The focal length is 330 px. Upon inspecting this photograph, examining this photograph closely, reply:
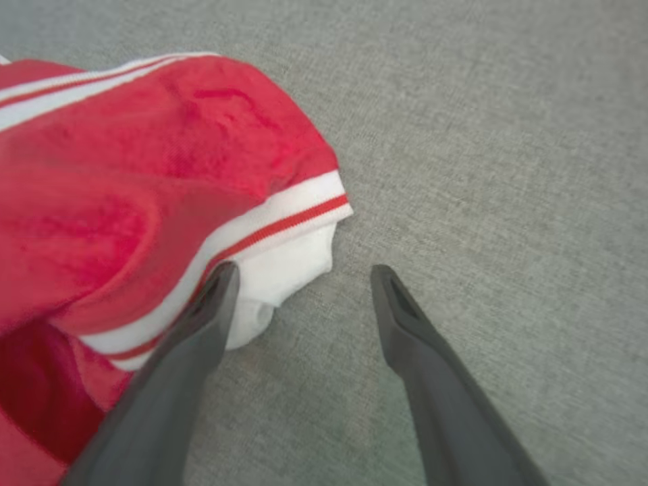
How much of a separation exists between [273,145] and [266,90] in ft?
0.06

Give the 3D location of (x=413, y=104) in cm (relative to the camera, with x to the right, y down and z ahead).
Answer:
(3.5, -5.5, 13.5)

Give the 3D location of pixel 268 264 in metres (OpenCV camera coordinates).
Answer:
(-0.018, 0.007, 0.107)

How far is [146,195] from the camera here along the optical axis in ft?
0.24

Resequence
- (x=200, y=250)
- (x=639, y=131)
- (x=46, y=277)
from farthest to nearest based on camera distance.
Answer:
(x=639, y=131) → (x=200, y=250) → (x=46, y=277)

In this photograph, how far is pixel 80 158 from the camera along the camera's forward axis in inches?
3.08

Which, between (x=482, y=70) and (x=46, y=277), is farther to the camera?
(x=482, y=70)

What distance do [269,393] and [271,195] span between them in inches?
2.65

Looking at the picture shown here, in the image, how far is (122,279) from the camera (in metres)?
0.07

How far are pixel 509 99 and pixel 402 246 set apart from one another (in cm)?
7.4

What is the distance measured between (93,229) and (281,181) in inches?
2.15

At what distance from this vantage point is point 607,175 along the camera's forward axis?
0.13m

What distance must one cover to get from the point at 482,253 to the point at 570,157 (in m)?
0.05

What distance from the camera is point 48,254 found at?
0.214 ft

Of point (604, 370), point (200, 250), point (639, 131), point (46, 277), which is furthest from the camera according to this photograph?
point (639, 131)

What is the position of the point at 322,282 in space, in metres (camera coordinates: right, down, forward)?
(-0.001, 0.014, 0.119)

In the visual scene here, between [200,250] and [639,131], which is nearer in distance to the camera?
[200,250]

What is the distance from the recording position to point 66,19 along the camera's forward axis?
0.16m

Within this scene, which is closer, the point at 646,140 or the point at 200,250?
the point at 200,250

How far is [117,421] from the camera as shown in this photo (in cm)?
5.3

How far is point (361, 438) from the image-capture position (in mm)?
109

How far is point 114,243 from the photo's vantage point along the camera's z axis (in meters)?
0.07

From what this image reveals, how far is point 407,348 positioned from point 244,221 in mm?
59
